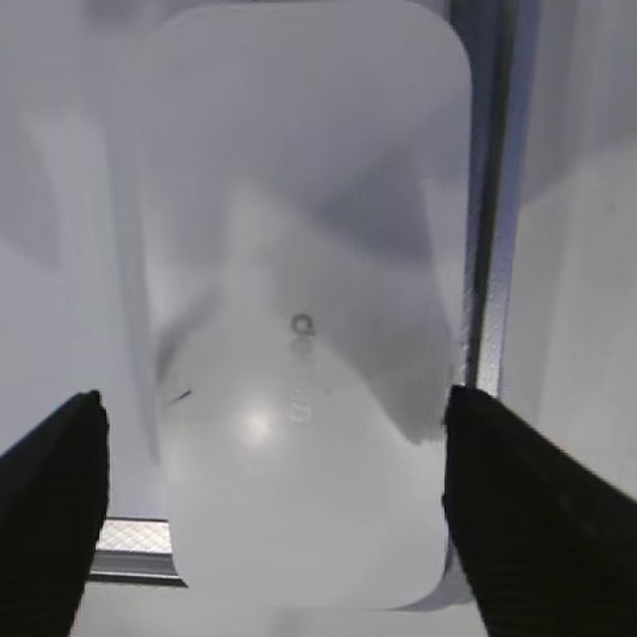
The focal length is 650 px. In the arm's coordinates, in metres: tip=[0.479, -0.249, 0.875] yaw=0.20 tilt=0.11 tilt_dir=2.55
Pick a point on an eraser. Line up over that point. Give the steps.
Eraser: at (303, 293)
Going straight down, the gripper lands at: (278, 384)
Error right in the image ≈ 0.005 m
Error up in the image ≈ 0.019 m
Image right, in the arm's axes = (cos(yaw), sin(yaw)) = (cos(0.20), sin(0.20)) = (0.980, 0.199)
Image up, in the arm's axes = (-sin(yaw), cos(yaw)) = (-0.199, 0.980)
Move = error right × image right + error up × image up = 0.005 × (0.980, 0.199) + 0.019 × (-0.199, 0.980) = (0.001, 0.020) m
New position = tip + move = (0.479, -0.249) + (0.001, 0.020) = (0.480, -0.229) m
Length of the move = √(0.001² + 0.020²) = 0.02002 m
Already lined up (within 0.02 m)? 0.02002 ≥ 0.02, so no
